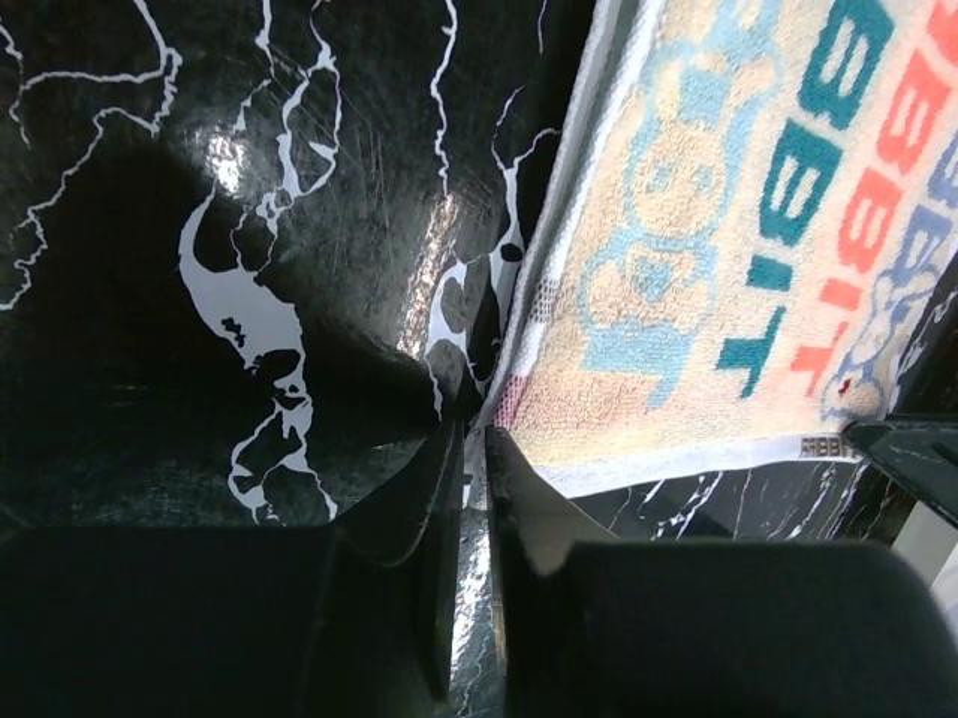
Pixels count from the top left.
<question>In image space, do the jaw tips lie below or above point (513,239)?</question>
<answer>below</answer>
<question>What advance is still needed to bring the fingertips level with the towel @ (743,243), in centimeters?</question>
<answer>6 centimeters</answer>
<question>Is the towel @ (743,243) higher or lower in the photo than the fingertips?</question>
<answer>higher</answer>
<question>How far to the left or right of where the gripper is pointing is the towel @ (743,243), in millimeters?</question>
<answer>82 millimeters to the right</answer>
